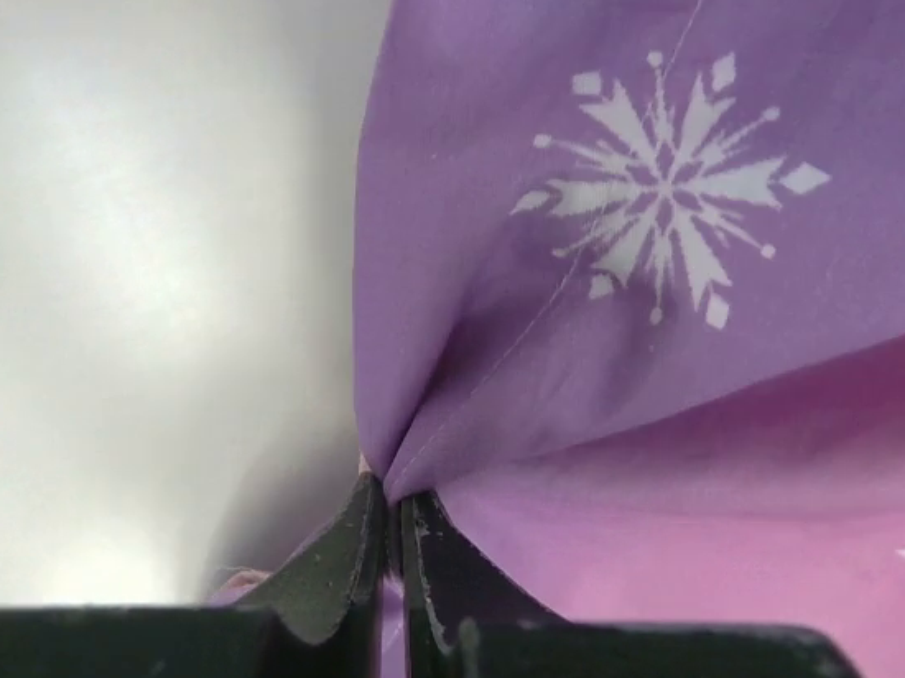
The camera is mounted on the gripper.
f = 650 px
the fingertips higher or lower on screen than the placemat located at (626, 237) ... lower
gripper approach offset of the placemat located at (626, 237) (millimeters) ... 23
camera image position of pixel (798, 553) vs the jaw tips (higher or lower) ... lower
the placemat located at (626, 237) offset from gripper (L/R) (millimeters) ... right: 46
